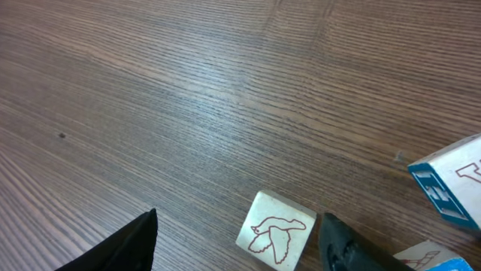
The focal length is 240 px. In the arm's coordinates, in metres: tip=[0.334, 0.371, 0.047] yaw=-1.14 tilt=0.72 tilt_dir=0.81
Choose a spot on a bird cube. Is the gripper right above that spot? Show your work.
Bird cube: pixel (279, 221)
Spot straight below the gripper: (255, 217)
Offset right in the picture ≈ 0.012 m
Offset up in the picture ≈ -0.001 m
Picture right, in the arm's axes = (cos(yaw), sin(yaw)) = (cos(-1.14), sin(-1.14)) = (0.418, -0.909)
Picture up, in the arm's axes = (-sin(yaw), cos(yaw)) = (0.909, 0.418)
Move = offset right × picture right + offset up × picture up = 0.012 × (0.418, -0.909) + (-0.001) × (0.909, 0.418) = (0.004, -0.011) m
Goal = tip + move = (0.334, 0.371) + (0.004, -0.011) = (0.338, 0.360) m
Distance to move = √(0.004² + (-0.011)²) = 0.012 m
Lined up (within 0.02 m)? 0.012 < 0.02, so yes
